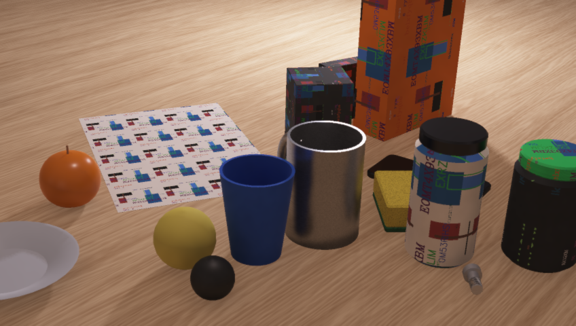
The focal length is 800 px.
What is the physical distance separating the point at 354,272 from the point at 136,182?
0.317 meters

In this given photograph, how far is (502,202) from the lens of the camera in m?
0.966

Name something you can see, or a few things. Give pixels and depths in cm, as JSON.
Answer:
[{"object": "jar", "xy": [446, 191], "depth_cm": 78.5}, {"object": "ball", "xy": [212, 278], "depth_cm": 74.1}, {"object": "cup", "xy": [256, 206], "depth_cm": 78.3}, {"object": "bolt", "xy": [473, 278], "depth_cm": 78.9}]

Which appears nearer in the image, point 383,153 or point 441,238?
point 441,238

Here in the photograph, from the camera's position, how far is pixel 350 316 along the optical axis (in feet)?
2.457

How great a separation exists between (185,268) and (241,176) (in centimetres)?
11.4

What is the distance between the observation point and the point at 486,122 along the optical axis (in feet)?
3.920

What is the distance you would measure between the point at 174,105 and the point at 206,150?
17.3 centimetres

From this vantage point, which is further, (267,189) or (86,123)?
(86,123)

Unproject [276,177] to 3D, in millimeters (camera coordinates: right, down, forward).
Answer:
(-12, 15, 838)

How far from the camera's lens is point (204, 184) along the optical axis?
98.5 cm

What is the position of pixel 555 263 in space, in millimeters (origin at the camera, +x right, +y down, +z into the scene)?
(273, 102, 815)

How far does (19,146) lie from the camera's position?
1071mm

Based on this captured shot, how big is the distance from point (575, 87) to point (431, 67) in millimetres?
351

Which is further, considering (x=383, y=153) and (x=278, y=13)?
(x=278, y=13)

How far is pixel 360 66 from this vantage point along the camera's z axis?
1111 millimetres

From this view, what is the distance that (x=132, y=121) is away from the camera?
3.804 feet

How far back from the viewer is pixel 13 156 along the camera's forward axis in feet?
3.417
